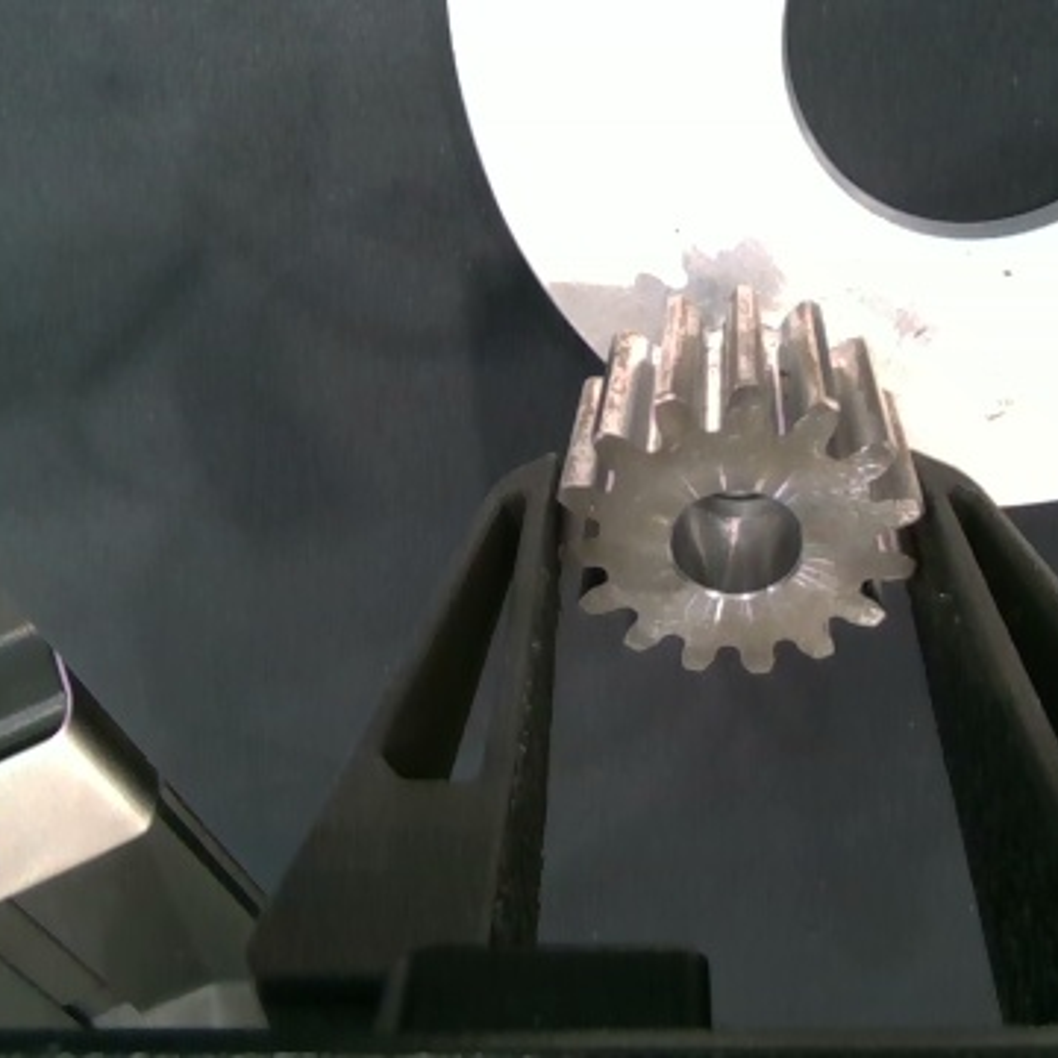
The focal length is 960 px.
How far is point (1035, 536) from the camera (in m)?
0.16
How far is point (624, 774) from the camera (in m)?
0.22
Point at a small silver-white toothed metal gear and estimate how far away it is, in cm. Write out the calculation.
Pixel: (739, 486)
Edges: (572, 516), (906, 444)
Span in pixels = sqrt((906 - 572)^2 + (516 - 444)^2) = 342 px
True span ≈ 3.8 cm
Distance from the camera = focal length * true span / span in pixels = 960 * 3.8 / 342 = 10.7 cm
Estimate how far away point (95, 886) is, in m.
0.35
